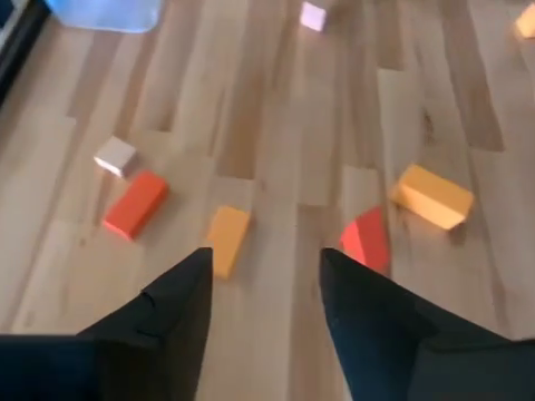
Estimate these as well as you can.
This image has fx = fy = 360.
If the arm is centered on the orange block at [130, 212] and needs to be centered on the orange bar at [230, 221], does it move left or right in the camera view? right
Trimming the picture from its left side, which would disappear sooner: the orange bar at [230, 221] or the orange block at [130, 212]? the orange block
